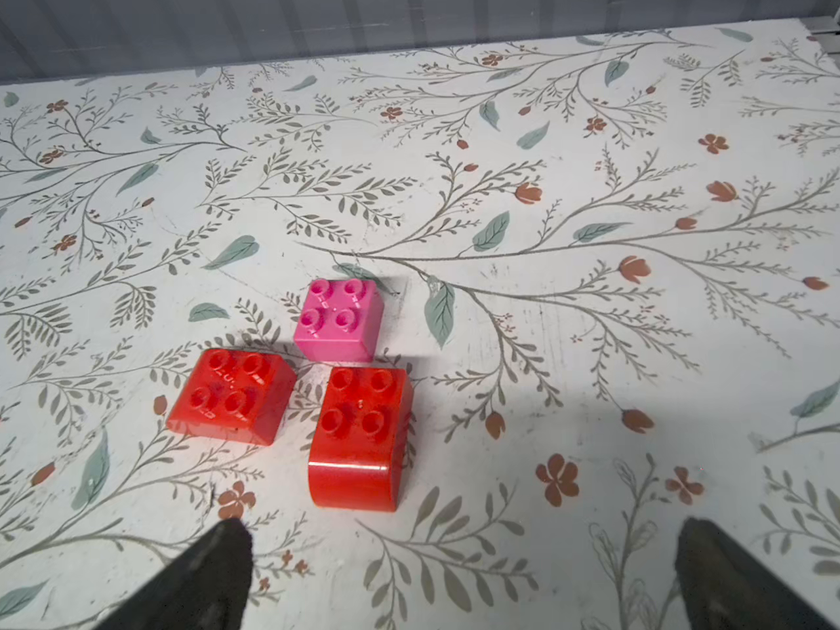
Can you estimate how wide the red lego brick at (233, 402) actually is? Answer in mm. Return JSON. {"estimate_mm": 44}
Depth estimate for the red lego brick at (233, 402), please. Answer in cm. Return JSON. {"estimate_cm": 18.1}
